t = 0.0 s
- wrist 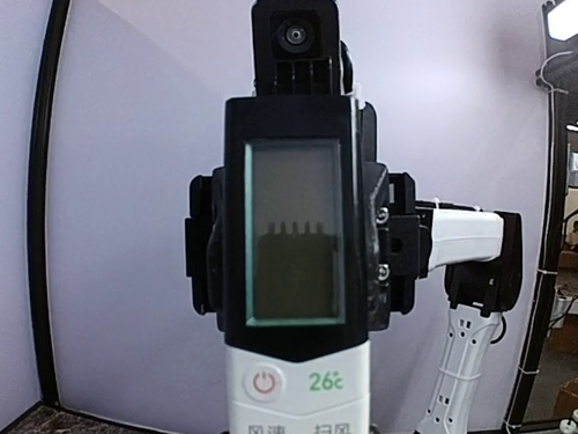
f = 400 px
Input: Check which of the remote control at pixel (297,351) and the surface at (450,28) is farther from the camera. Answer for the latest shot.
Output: The surface at (450,28).
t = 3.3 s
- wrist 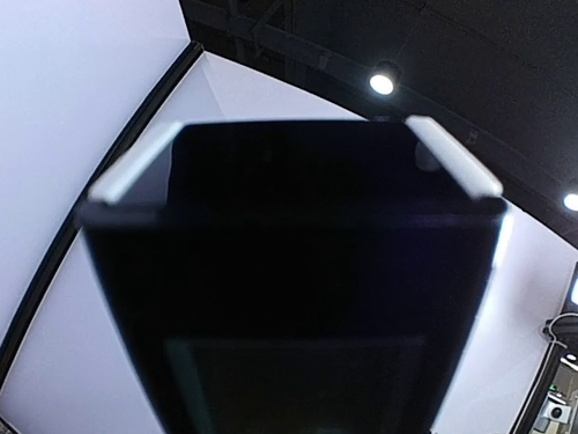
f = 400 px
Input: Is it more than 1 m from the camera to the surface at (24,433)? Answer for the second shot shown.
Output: No.
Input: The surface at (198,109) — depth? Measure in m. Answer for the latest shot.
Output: Approximately 0.840 m.
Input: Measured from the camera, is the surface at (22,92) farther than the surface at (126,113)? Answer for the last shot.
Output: No.
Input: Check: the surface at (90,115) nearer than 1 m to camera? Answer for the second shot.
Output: Yes.
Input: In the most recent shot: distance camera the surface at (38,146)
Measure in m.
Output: Approximately 0.591 m.
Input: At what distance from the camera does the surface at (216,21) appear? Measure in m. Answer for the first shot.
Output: Approximately 0.674 m.
